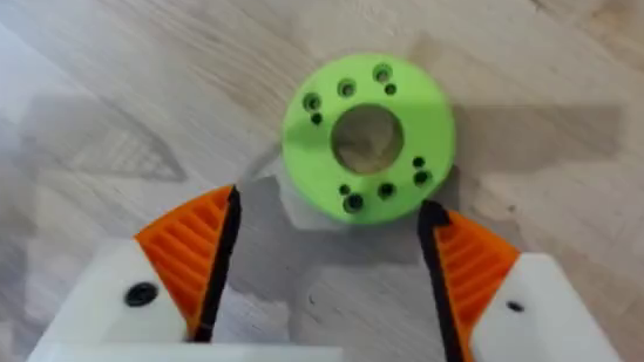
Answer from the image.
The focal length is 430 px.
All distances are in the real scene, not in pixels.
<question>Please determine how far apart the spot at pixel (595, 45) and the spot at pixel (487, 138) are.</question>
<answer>70 mm</answer>
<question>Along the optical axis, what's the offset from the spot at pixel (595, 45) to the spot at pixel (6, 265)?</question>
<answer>49 mm</answer>
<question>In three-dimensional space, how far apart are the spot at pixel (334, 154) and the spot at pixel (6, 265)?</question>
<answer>219 mm</answer>
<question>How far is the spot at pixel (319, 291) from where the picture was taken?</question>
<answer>247 mm</answer>
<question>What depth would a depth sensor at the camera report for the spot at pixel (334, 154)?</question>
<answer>225 mm</answer>
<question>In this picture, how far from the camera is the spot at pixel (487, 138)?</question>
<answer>229 mm</answer>
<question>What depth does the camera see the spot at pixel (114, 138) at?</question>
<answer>253 mm</answer>
